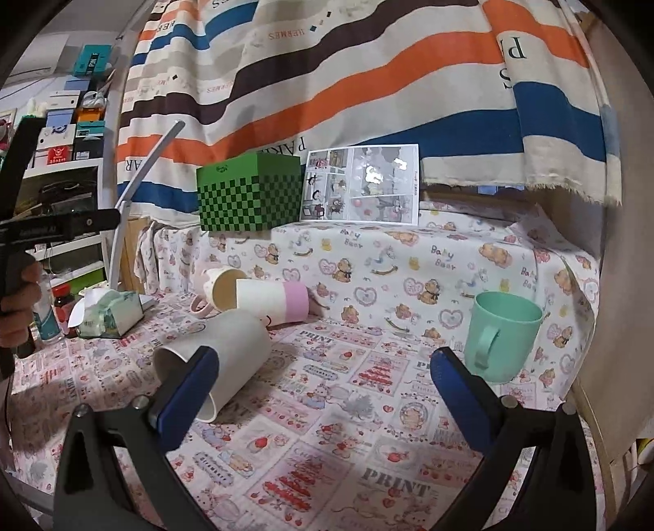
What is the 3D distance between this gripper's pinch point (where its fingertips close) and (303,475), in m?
0.119

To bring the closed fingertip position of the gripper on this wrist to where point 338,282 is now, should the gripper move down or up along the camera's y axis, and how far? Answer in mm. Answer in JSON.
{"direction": "up", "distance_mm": 25}

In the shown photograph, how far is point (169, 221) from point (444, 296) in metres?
0.632

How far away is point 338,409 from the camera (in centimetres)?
22.0

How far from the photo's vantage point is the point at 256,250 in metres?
0.440

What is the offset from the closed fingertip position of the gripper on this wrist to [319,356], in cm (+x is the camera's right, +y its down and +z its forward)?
(-0.8, 6.7, 18.1)

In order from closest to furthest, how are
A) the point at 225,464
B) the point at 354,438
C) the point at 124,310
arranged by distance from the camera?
the point at 225,464, the point at 354,438, the point at 124,310

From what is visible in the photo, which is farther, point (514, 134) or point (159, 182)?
point (159, 182)

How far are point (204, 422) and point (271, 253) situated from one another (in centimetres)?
29.9

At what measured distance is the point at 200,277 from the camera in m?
0.419

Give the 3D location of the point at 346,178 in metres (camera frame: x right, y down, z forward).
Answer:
(0.039, -0.183, 0.448)

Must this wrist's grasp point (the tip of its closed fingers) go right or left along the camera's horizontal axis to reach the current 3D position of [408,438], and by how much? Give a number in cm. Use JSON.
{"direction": "right", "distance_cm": 7.2}

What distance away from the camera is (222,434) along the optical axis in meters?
0.179

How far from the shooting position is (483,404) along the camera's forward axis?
62mm

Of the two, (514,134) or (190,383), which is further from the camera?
(514,134)

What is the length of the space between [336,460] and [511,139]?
0.413 meters

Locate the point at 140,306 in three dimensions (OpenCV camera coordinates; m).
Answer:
(-0.350, 0.060, 0.378)

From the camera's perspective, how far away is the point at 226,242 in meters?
0.470

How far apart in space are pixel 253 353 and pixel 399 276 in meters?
0.218

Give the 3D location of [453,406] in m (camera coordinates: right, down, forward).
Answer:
(0.049, 0.050, 0.078)

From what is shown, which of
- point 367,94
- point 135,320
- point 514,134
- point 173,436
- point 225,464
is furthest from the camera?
point 367,94

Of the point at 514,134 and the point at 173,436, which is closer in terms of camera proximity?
the point at 173,436

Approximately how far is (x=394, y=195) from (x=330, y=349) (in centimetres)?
27.9

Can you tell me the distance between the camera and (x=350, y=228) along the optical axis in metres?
0.369

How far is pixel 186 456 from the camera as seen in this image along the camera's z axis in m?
0.147

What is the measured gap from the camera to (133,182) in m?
0.356

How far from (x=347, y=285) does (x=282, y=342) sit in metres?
0.129
